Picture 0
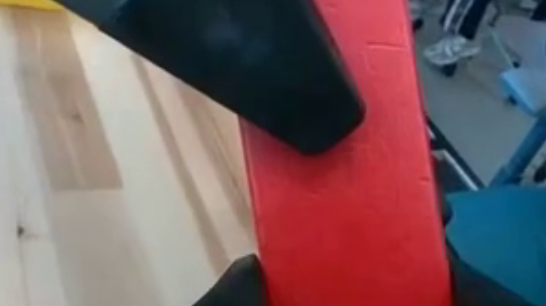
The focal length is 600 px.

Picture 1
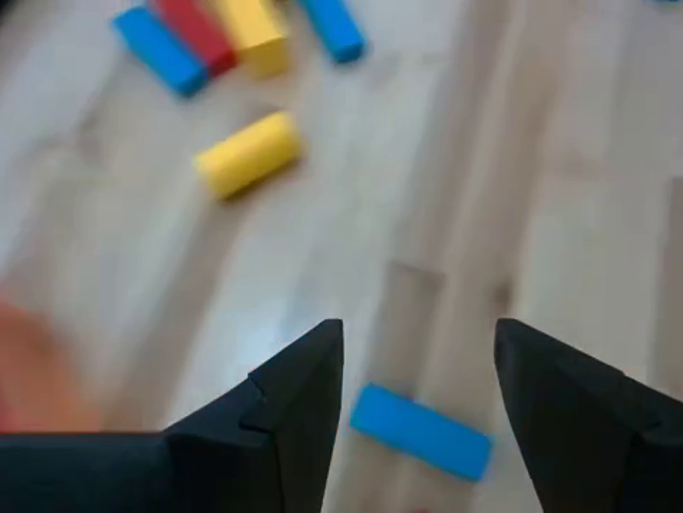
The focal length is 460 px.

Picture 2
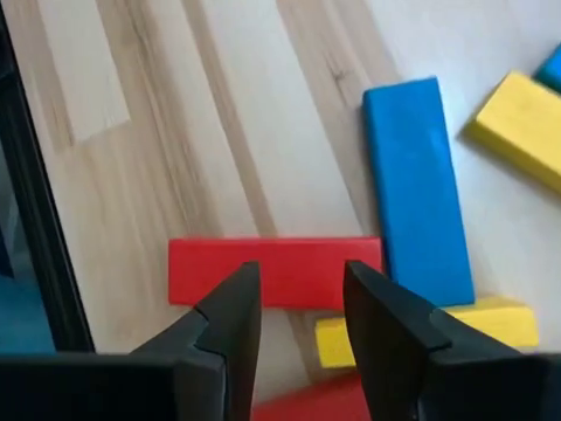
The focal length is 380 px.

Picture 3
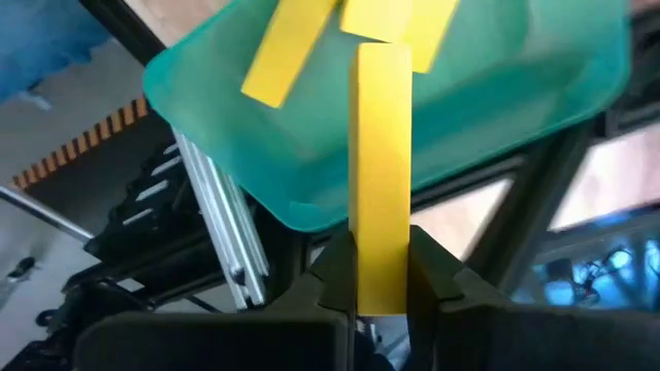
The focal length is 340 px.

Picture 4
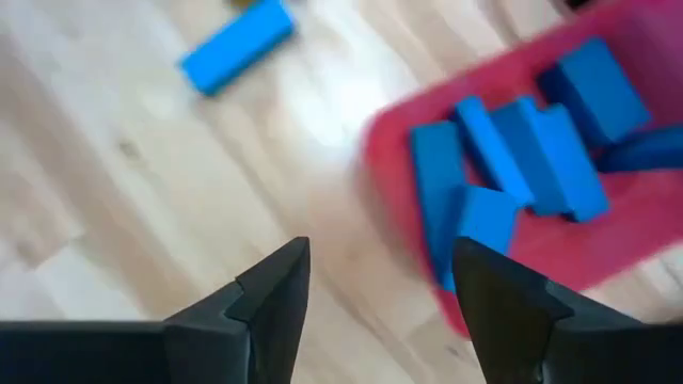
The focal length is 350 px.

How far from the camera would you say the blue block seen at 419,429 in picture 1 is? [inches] 9.4in
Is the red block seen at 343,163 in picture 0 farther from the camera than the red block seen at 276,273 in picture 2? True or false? false
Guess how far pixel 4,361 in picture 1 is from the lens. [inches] 9.0in
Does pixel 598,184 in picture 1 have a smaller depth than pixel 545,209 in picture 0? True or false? true
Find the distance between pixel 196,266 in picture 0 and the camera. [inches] 12.1in
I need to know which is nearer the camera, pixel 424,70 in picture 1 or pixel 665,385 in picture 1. pixel 665,385 in picture 1
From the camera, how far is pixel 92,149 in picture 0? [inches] 13.5in
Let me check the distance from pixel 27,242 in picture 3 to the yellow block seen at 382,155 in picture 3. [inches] 61.0in
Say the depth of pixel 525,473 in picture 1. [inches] 9.6in
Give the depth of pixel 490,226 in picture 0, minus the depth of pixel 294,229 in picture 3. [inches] 24.5in
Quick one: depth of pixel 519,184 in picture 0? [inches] 38.7in
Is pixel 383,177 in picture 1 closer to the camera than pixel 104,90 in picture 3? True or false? true
